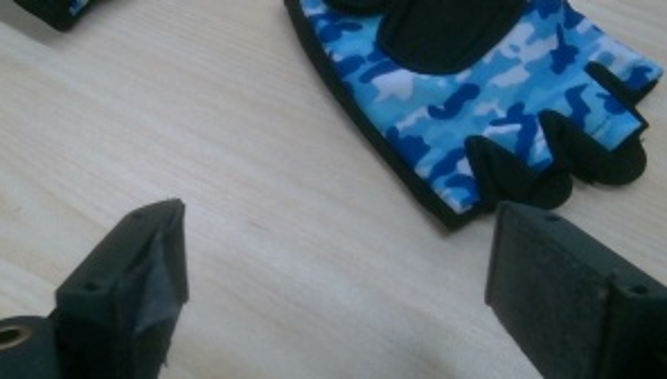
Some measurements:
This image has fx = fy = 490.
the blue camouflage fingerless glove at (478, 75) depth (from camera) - 16 centimeters
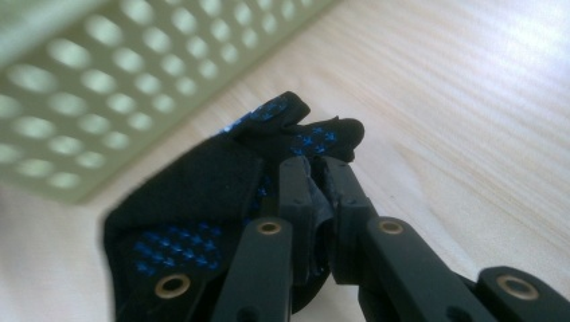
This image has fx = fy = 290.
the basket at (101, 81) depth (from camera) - 12 centimeters
